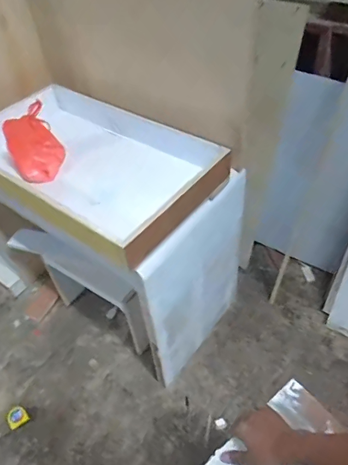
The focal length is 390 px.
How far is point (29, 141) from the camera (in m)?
1.097
